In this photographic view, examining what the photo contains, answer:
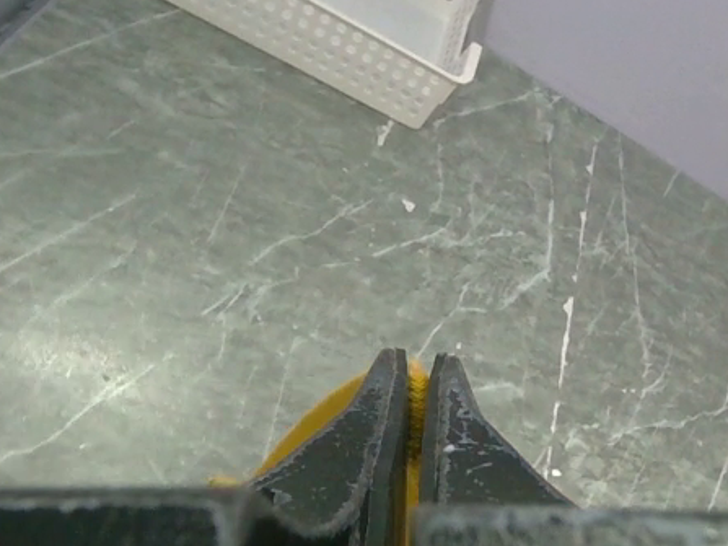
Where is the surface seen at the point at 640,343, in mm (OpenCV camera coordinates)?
(270, 69, 657)

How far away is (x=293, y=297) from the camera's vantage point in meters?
0.54

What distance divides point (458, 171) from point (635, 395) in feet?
0.88

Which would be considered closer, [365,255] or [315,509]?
[315,509]

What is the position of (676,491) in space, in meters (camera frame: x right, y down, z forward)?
(0.275, 0.193, 0.586)

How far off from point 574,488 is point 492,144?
13.60 inches

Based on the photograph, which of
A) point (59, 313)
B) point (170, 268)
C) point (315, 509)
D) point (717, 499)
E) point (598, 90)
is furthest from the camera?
point (598, 90)

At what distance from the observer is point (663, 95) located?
0.76m

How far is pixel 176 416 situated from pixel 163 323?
6.5 centimetres

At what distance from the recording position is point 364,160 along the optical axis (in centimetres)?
63.0

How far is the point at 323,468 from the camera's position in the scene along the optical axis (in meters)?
0.08

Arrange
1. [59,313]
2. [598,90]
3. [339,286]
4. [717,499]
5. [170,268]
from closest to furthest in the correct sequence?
[59,313], [170,268], [339,286], [717,499], [598,90]

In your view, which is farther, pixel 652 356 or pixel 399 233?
pixel 652 356

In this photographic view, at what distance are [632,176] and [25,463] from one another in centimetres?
65.0

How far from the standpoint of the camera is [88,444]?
0.44 metres

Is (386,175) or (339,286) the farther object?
(386,175)

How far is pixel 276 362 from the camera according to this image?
50.7cm

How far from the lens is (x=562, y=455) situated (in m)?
0.56

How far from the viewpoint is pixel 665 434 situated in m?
0.61

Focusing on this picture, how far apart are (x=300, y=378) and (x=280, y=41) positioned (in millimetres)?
301

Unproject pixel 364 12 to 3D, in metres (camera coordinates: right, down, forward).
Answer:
(0.002, -0.261, 0.710)

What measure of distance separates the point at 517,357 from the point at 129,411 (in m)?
0.31

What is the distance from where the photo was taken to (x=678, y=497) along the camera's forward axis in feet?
1.92
